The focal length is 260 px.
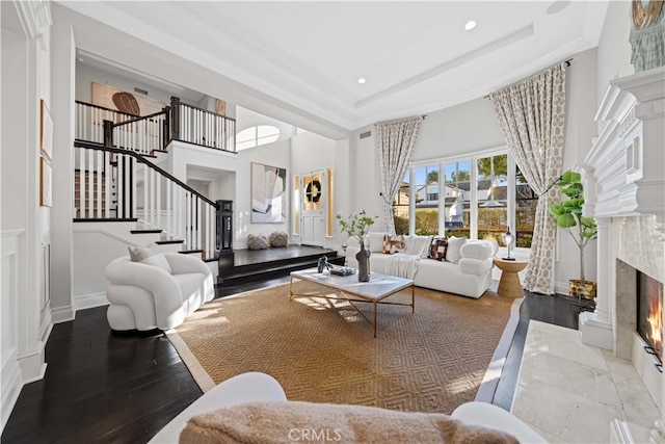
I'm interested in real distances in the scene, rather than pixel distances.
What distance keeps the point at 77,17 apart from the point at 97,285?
2.94 meters

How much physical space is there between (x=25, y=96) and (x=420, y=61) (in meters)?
4.28

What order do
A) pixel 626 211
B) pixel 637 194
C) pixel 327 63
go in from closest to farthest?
pixel 637 194 → pixel 626 211 → pixel 327 63

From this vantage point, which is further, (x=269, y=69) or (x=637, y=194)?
(x=269, y=69)

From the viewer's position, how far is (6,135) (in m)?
1.68

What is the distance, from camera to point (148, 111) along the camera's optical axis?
23.4ft

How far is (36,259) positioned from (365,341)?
253 centimetres

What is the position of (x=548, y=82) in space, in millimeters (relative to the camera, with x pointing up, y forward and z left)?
(1922, 3570, -2977)

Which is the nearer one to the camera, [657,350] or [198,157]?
[657,350]

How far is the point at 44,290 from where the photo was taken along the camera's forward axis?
7.77 feet

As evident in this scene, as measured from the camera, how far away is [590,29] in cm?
303

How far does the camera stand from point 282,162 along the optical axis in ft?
26.0

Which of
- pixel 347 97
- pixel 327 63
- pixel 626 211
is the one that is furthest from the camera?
pixel 347 97

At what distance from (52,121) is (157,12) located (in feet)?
5.27

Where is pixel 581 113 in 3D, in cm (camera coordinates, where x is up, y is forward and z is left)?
(140, 334, -322)

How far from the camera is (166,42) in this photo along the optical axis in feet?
10.6

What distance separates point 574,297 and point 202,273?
469cm

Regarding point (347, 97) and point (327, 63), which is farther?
point (347, 97)

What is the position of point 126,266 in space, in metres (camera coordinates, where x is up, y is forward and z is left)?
(-0.40, 2.34, 1.87)

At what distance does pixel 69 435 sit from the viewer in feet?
4.25

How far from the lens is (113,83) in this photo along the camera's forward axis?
6605 mm

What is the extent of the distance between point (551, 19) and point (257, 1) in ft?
10.8

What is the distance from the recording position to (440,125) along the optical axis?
196 inches
